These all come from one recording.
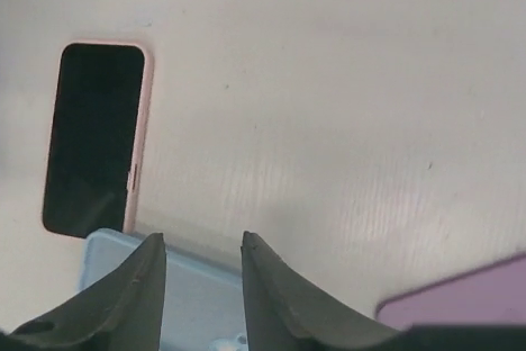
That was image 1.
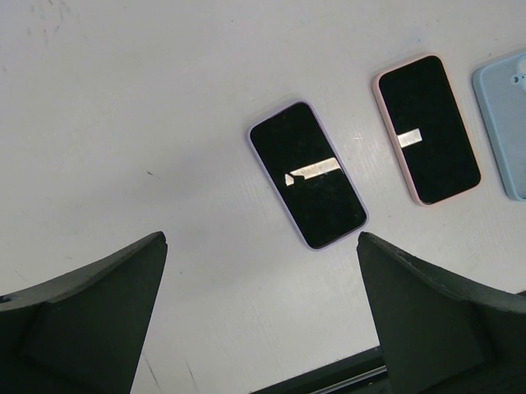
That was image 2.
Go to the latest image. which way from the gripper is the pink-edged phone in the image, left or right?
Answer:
right
